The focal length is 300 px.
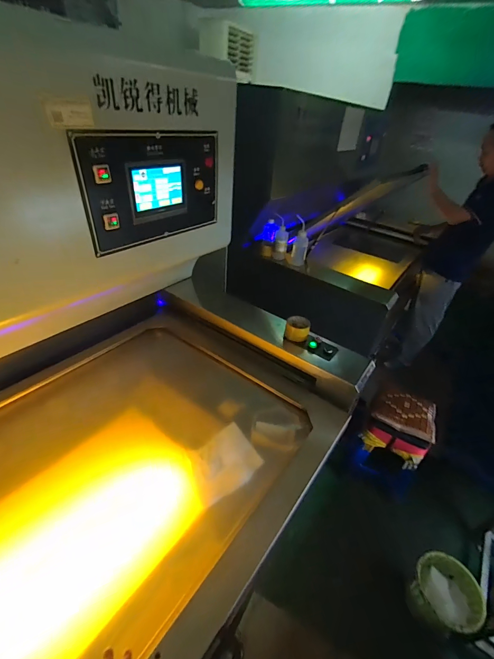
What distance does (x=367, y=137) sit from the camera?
2016 mm

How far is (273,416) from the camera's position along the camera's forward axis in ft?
3.37

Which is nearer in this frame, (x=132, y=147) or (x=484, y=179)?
(x=132, y=147)

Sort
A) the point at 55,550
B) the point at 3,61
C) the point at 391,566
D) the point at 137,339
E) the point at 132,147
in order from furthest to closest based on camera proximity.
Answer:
the point at 391,566, the point at 137,339, the point at 55,550, the point at 132,147, the point at 3,61

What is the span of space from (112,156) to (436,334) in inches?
85.26

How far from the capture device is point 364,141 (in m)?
2.05

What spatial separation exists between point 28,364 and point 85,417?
0.23m

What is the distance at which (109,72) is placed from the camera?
0.64 m

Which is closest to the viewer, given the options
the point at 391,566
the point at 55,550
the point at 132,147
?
the point at 132,147

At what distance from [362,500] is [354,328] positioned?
100.9 centimetres

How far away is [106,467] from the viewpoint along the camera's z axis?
977 millimetres

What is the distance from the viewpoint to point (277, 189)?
5.748 ft

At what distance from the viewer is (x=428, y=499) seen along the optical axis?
4.822ft

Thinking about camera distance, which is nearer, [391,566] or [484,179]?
[391,566]

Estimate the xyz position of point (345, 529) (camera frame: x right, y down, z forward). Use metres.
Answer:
(0.567, 1.150, 1.656)

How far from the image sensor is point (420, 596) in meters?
1.09

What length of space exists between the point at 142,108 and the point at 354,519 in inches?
79.18

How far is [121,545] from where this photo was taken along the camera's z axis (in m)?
0.89

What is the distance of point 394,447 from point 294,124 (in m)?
1.68

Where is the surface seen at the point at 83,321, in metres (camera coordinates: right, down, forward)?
(-0.539, -0.023, 1.030)

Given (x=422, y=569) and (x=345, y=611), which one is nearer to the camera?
(x=422, y=569)

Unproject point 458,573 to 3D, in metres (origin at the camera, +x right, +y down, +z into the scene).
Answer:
(0.876, 1.007, 1.162)

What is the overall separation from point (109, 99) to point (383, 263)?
180.5cm
